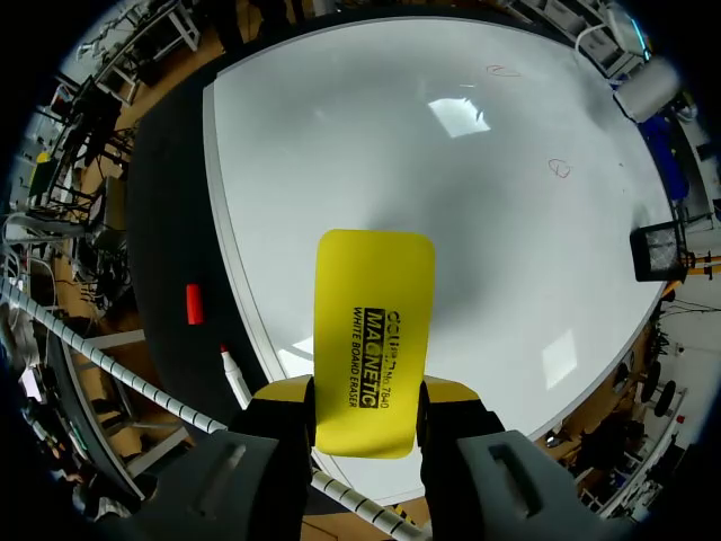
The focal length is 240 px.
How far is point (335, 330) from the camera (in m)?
0.087
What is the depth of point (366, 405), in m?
0.084
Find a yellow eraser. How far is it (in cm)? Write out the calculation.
Location: (374, 275)
Endpoints: (315, 341), (426, 346)
Size in the image = √((426 − 315)² + (346 − 341)²) = 111 px
True size ≈ 4.3 cm
Distance = focal length × true size / size in the image = 240 × 4.3 / 111 = 9.3 cm
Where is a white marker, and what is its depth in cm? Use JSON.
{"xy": [231, 369], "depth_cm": 17.5}
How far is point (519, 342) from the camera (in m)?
0.174
